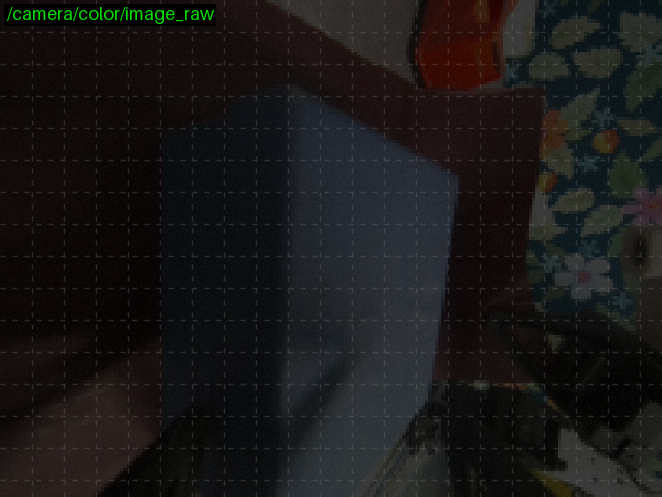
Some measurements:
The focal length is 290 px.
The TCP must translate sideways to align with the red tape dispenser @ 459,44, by 4 in right.
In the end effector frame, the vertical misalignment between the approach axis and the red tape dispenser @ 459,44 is 5 in up.
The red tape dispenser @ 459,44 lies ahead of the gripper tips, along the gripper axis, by 8 in.
